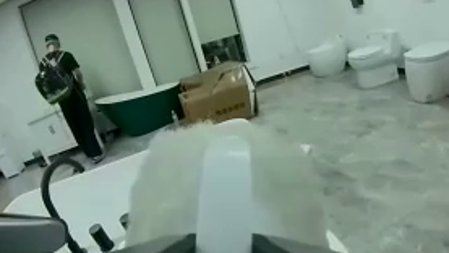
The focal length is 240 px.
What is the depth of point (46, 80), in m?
2.64
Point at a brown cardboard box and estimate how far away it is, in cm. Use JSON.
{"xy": [216, 96], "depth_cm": 265.0}
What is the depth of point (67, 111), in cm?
287.6
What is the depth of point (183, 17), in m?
3.78
